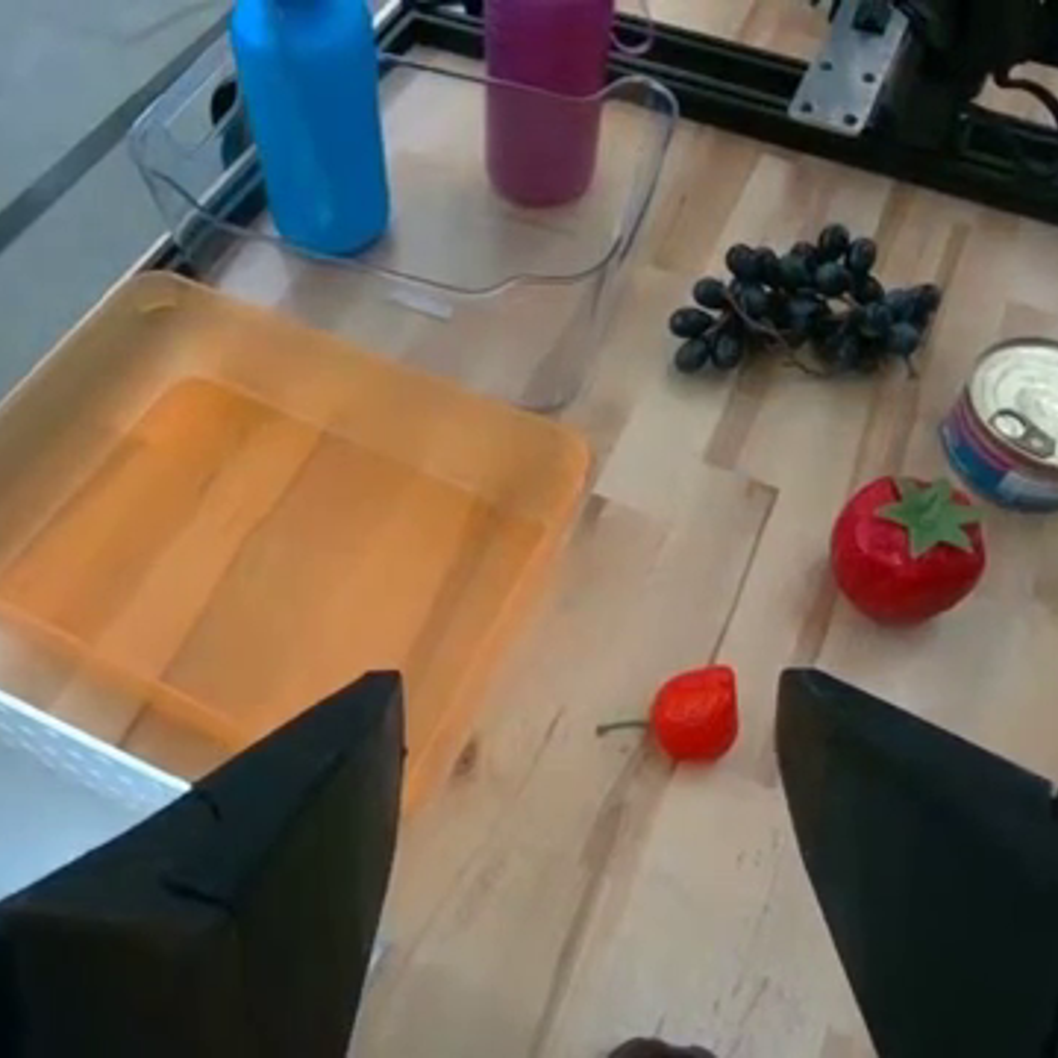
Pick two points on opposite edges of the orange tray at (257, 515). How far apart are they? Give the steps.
Actual span ~ 26.4 cm
Edge pixels: (0, 408), (509, 638)
Apparent span = sqrt((509 - 0)**2 + (638 - 408)**2) = 559 px
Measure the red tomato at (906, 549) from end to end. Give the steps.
Actual span ~ 6.5 cm
Edge pixels: (906, 480), (906, 624)
Apparent span = 624 - 480 = 144 px
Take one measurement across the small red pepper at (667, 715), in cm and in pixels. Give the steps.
Actual span ~ 3.1 cm
Edge pixels: (667, 680), (667, 753)
Apparent span = 753 - 680 = 73 px
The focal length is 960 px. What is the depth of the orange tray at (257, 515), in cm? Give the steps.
Distance from the camera = focal length * actual span / apparent span = 960 * 26.4 / 559 = 45.3 cm
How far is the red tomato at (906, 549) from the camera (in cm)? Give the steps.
Distance from the camera = focal length * actual span / apparent span = 960 * 6.5 / 144 = 43.3 cm
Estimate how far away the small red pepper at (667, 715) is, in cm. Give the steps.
Distance from the camera = focal length * actual span / apparent span = 960 * 3.1 / 73 = 40.8 cm
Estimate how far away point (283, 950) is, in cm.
6.5
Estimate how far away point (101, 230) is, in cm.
187.0
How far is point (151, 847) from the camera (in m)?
0.064
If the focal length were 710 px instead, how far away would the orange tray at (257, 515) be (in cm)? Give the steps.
Distance from the camera = focal length * actual span / apparent span = 710 * 26.4 / 559 = 33.5 cm
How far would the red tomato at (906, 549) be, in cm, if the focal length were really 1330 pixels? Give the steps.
Distance from the camera = focal length * actual span / apparent span = 1330 * 6.5 / 144 = 60.0 cm
